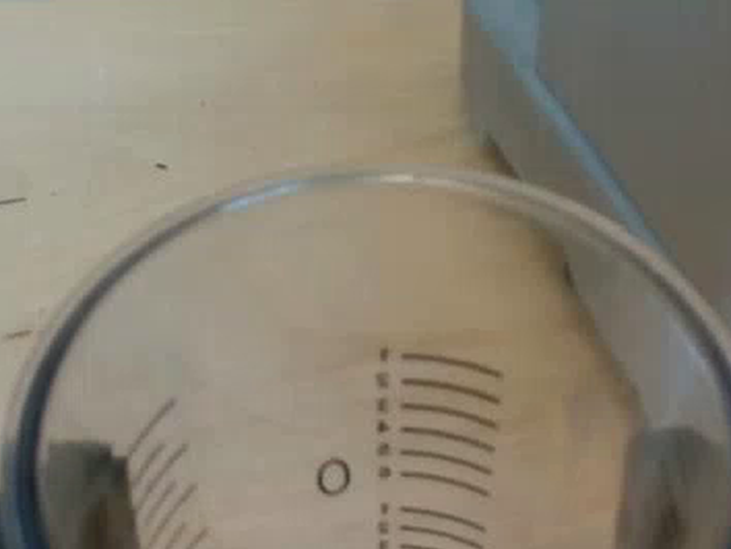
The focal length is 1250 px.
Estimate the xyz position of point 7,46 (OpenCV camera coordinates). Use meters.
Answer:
(-0.131, -0.083, 0.455)

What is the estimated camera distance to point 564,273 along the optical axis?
11.4cm

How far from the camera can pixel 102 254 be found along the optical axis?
0.358 metres

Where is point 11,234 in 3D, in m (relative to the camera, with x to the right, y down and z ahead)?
(-0.104, -0.012, 0.366)

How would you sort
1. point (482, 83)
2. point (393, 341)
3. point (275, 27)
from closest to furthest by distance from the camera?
1. point (393, 341)
2. point (482, 83)
3. point (275, 27)

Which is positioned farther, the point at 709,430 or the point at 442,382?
the point at 442,382

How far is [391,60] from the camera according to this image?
17.17 inches

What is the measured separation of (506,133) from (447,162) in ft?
0.134

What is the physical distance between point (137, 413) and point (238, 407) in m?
0.012

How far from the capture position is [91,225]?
0.369 m

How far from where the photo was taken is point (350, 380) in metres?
0.122

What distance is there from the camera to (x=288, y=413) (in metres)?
0.122

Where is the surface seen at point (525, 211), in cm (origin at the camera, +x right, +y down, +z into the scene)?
(1.4, -0.6, 11.0)

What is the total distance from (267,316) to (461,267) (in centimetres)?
1.8

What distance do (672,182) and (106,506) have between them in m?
0.182

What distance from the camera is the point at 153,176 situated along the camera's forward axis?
0.388m

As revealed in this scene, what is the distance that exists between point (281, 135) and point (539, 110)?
0.354ft

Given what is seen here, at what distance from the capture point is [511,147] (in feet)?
1.143

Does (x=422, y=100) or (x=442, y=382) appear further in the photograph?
(x=422, y=100)

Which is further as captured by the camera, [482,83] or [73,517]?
[482,83]

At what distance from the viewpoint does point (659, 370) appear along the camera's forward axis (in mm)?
101

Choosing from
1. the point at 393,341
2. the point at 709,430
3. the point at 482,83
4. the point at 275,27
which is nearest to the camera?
the point at 709,430

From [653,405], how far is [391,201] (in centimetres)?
2.8
